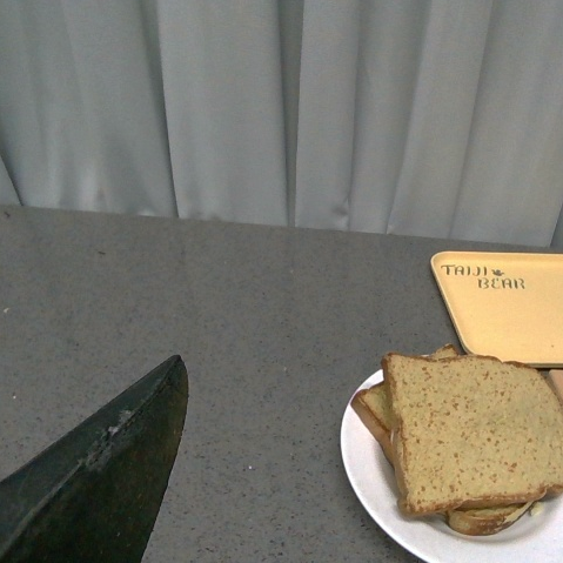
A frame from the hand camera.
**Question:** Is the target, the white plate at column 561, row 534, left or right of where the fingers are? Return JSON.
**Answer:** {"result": "right"}

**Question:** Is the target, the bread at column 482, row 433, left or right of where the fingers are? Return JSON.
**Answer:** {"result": "right"}

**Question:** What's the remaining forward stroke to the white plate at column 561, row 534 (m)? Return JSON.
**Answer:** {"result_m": 0.112}

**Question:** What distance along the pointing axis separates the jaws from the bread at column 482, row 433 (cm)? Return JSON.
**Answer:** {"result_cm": 16.3}

